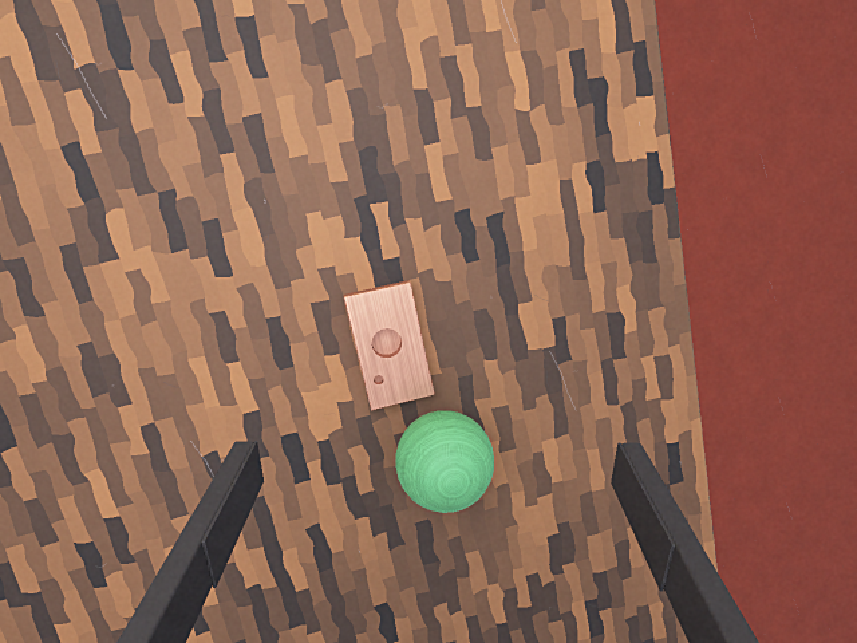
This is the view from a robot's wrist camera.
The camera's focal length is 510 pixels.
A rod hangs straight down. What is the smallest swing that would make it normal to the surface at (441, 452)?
Around 36 deg.
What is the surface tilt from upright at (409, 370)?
Around 90 deg.
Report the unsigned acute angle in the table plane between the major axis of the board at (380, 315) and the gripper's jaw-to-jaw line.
Around 78 deg.
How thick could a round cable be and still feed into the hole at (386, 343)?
Around 2 centimeters.
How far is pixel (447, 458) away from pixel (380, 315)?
Around 9 centimeters.
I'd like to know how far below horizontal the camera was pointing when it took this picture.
Around 77 deg.
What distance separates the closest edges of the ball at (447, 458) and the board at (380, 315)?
Around 1 centimeter.
